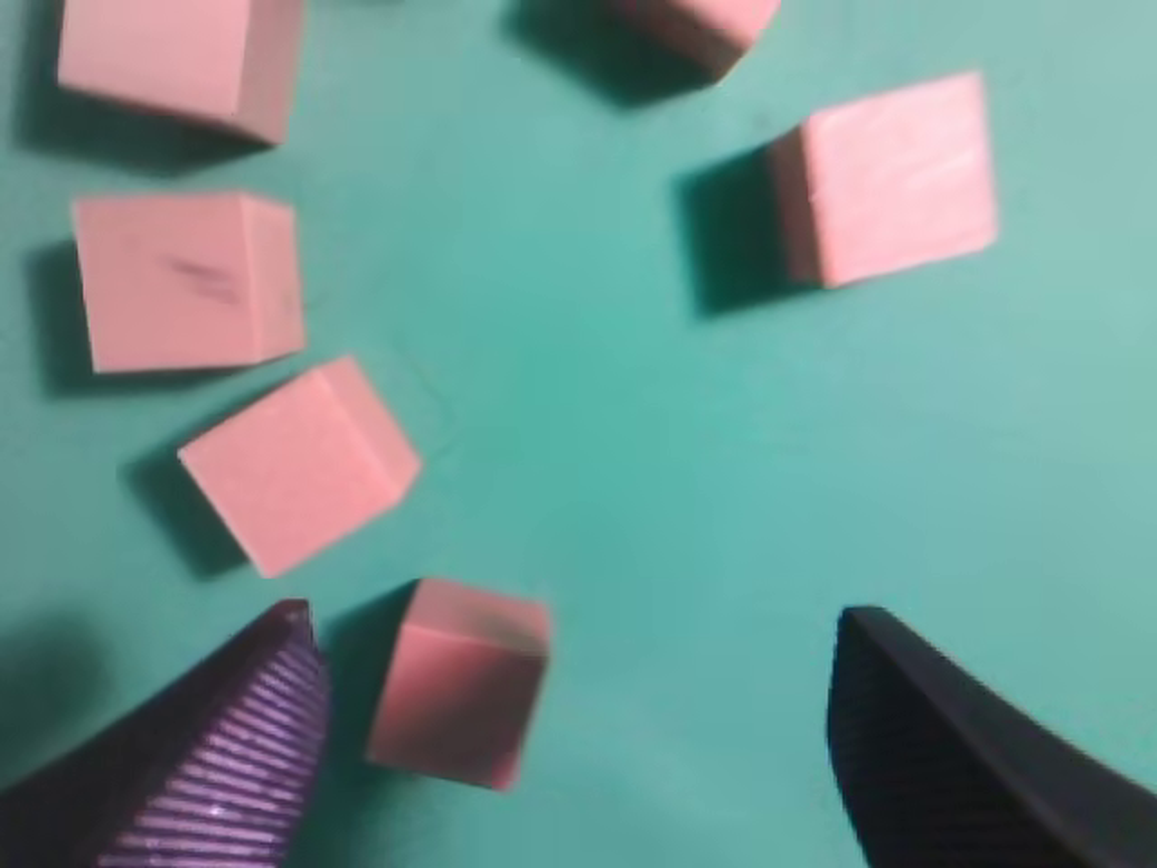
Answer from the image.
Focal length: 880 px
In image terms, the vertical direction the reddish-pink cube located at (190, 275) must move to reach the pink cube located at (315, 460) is down.
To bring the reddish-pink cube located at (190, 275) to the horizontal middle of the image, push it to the right.
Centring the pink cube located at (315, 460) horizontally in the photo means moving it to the right.
